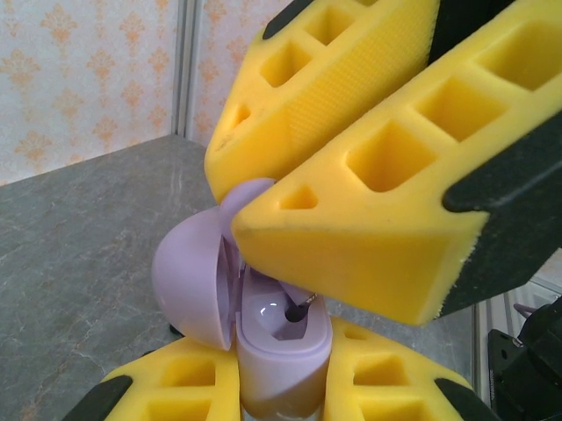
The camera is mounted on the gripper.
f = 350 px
How far away does the lilac charging case at (263, 311) sit from the point where this was shot in millimetres? Just the number.
Answer: 75
From this vantage point, how far off is the point at (208, 75) in millimetres? Just the number.
Answer: 789
How far back from the point at (219, 352) is the point at (54, 403) along the optical axis in millimetres? Just the number.
Answer: 227
What is the true 3D distance from the point at (54, 403) to the lilac charging case at (263, 311) in millimetres? Just the number.
Answer: 326
